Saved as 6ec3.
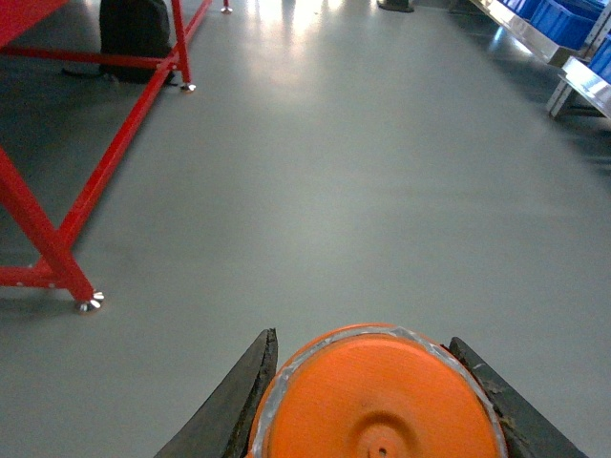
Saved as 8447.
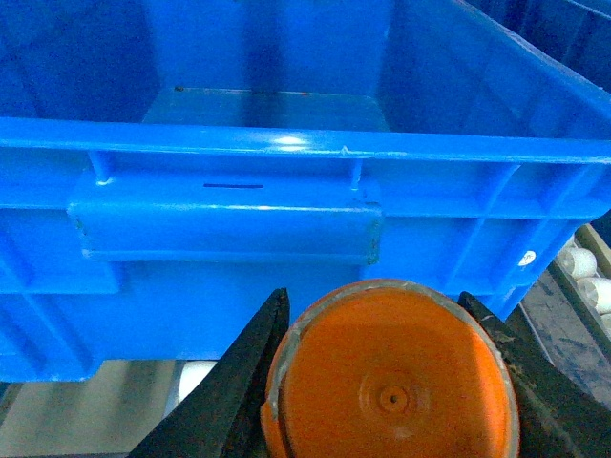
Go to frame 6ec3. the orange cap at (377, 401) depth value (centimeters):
6.6
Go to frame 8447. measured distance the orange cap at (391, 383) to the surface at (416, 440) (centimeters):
0.9
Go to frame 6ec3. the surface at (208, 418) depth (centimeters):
6.7
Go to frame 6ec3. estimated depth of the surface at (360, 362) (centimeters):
7.0
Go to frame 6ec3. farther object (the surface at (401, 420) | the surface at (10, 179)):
surface at (10, 179)
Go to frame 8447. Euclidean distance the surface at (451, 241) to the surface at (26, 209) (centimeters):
16.6
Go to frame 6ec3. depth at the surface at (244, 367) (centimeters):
7.9
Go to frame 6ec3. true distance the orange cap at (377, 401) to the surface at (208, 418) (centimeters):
3.0
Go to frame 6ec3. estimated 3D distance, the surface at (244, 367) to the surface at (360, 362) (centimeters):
2.5
